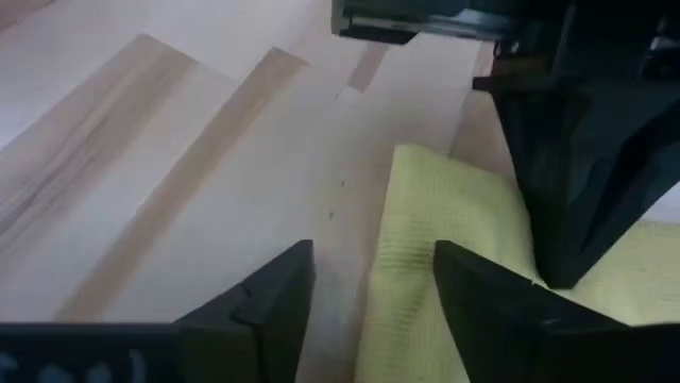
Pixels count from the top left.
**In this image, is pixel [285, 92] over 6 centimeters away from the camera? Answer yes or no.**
Yes

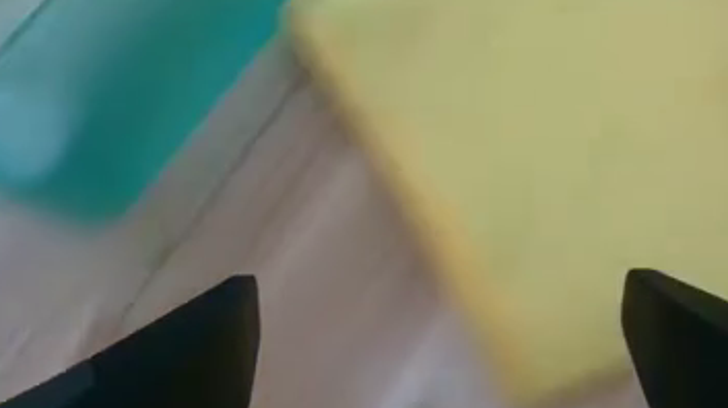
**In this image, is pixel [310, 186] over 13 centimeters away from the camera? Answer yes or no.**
Yes

